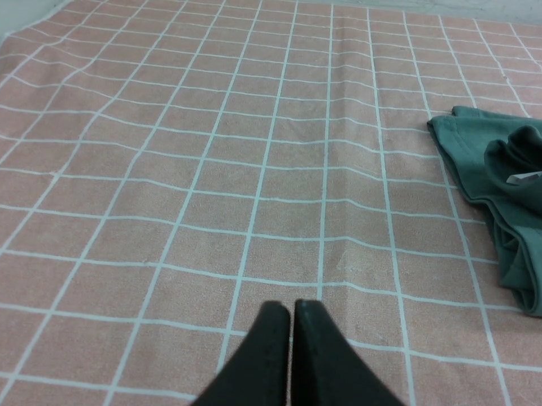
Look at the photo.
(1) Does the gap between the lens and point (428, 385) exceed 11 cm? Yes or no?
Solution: yes
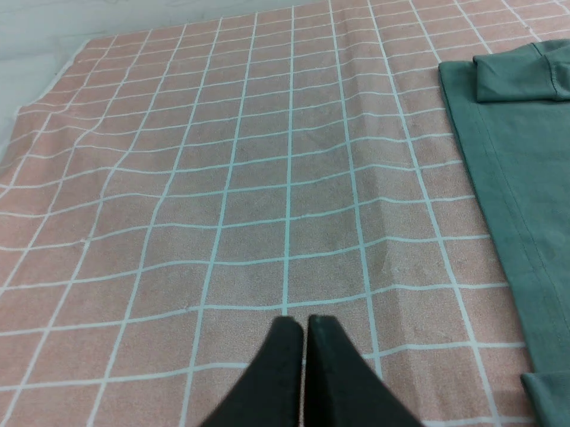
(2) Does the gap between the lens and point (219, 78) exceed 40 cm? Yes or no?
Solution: yes
